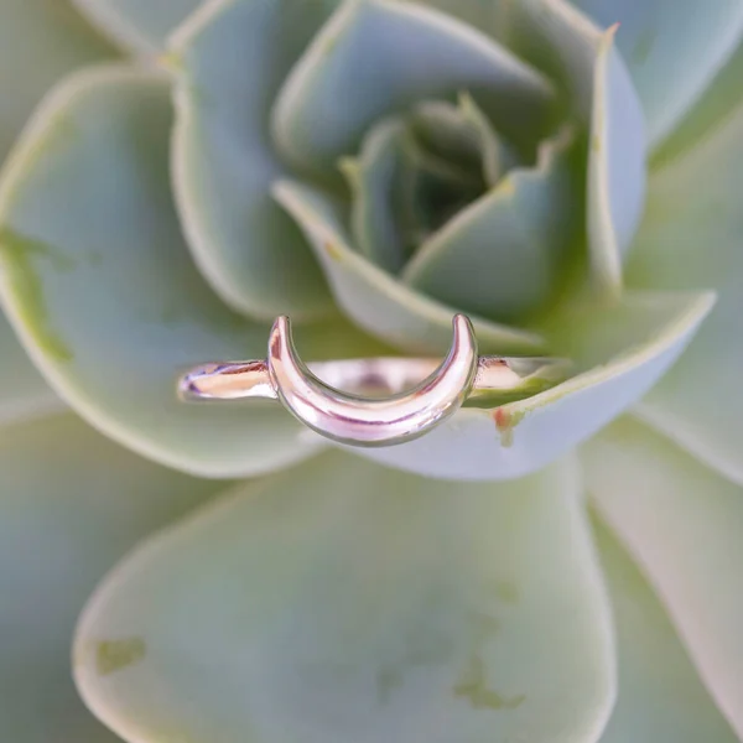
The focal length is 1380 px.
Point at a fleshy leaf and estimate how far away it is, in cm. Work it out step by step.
Location: (566, 405)
Edge pixels: (427, 474), (710, 301)
Size in the image = √((710 − 427)² + (474 − 301)²) = 332 px
Actual size ≈ 1.7 cm
Distance from the camera = focal length × actual size / size in the image = 1380 × 1.7 / 332 = 7.1 cm
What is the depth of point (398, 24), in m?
0.08
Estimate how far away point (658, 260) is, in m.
0.09
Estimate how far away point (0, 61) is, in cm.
9.4
